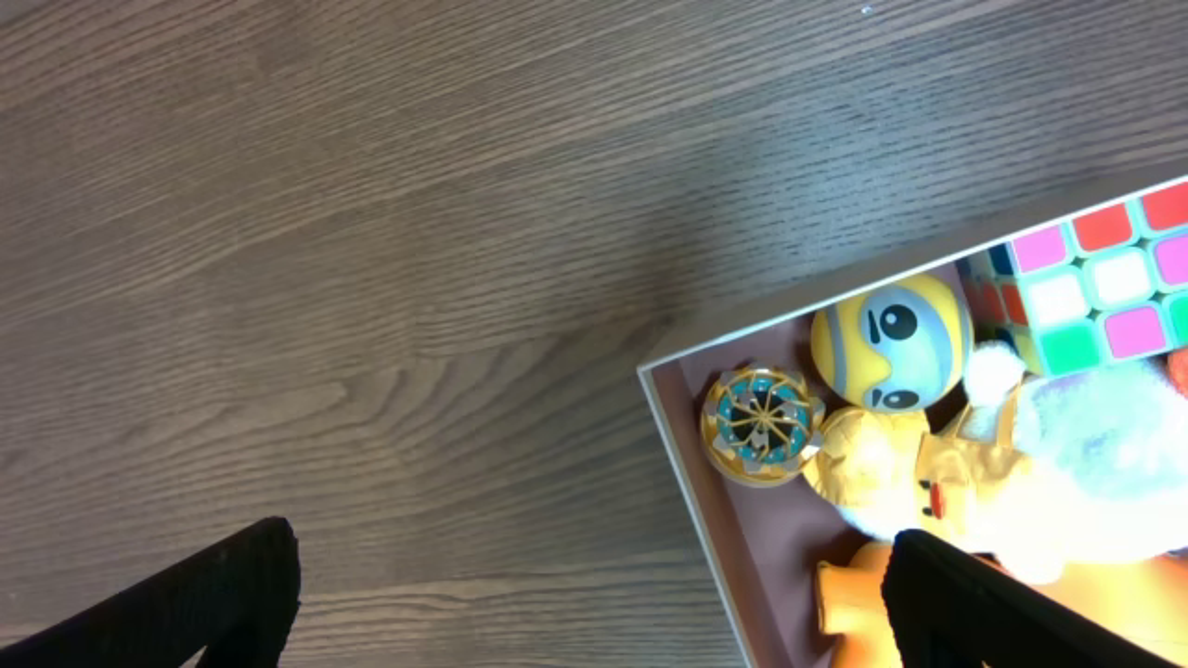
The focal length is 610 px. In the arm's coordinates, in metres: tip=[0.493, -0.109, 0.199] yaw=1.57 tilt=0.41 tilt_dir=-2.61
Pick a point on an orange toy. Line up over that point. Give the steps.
Orange toy: pixel (1133, 596)
Where the gripper would land: (671, 389)
Error right in the image: about 0.164 m
Error up in the image: about -0.068 m
Image right, in the arm's axes = (cos(yaw), sin(yaw)) = (cos(1.57), sin(1.57)) = (0.001, 1.000)
Image up, in the arm's axes = (-sin(yaw), cos(yaw)) = (-1.000, 0.001)
Move = error right * image right + error up * image up = 0.164 * (0.001, 1.000) + (-0.068) * (-1.000, 0.001) = (0.068, 0.164) m
New position = tip + move = (0.493, -0.109) + (0.068, 0.164) = (0.561, 0.055) m
Length of the move = sqrt(0.068^2 + 0.164^2) = 0.178 m
Lined up before the move (within 0.02 m)? 0.178 >= 0.02, so no
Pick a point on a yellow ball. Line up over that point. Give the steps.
Yellow ball: pixel (893, 334)
Where the gripper would land: (671, 389)
Error right in the image: about 0.079 m
Error up in the image: about 0.022 m
Image right, in the arm's axes = (cos(yaw), sin(yaw)) = (cos(1.57), sin(1.57)) = (0.001, 1.000)
Image up, in the arm's axes = (-sin(yaw), cos(yaw)) = (-1.000, 0.001)
Move = error right * image right + error up * image up = 0.079 * (0.001, 1.000) + 0.022 * (-1.000, 0.001) = (-0.022, 0.079) m
New position = tip + move = (0.493, -0.109) + (-0.022, 0.079) = (0.471, -0.030) m
Length of the move = sqrt((-0.022)^2 + 0.079^2) = 0.082 m
Lined up before the move (within 0.02 m)? 0.082 >= 0.02, so no
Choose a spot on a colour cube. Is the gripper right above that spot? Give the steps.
Colour cube: pixel (1079, 288)
Where the gripper would land: (671, 389)
Error right in the image: about 0.136 m
Error up in the image: about 0.041 m
Image right, in the arm's axes = (cos(yaw), sin(yaw)) = (cos(1.57), sin(1.57)) = (0.001, 1.000)
Image up, in the arm's axes = (-sin(yaw), cos(yaw)) = (-1.000, 0.001)
Move = error right * image right + error up * image up = 0.136 * (0.001, 1.000) + 0.041 * (-1.000, 0.001) = (-0.041, 0.136) m
New position = tip + move = (0.493, -0.109) + (-0.041, 0.136) = (0.452, 0.027) m
Length of the move = sqrt((-0.041)^2 + 0.136^2) = 0.142 m
Lined up (within 0.02 m)? 0.142 >= 0.02, so no
